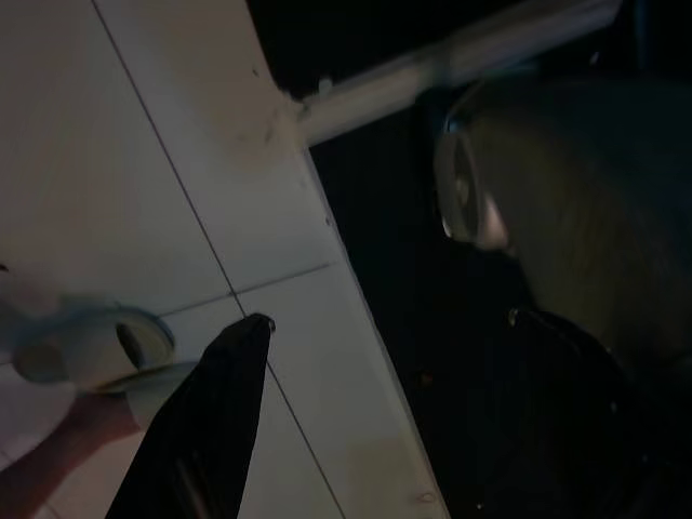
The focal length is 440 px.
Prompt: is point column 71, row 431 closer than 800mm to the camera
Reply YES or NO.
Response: YES

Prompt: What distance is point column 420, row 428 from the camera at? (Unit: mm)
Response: Roughly 811mm.

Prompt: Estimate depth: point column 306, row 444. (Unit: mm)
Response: It's roughly 808mm from the lens.

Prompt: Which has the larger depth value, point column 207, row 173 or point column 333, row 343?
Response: Point column 333, row 343 is deeper.

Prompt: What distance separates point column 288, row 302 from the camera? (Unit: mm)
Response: It's roughly 684mm from the lens.

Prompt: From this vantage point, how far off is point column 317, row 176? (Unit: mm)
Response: The camera is 609mm from point column 317, row 176.

